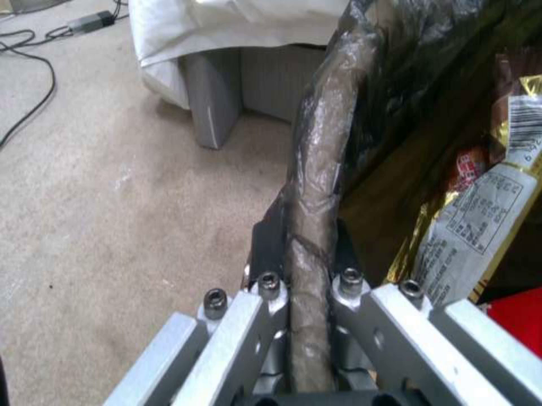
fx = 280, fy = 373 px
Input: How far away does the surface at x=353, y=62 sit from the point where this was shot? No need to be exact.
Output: 13 centimeters, roughly.
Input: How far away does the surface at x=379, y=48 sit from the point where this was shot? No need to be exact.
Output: 14 centimeters, roughly.
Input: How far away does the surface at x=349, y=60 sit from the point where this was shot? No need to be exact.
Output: 13 centimeters, roughly.
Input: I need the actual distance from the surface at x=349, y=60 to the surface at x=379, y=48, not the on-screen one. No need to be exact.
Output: Estimated: 2 centimeters.
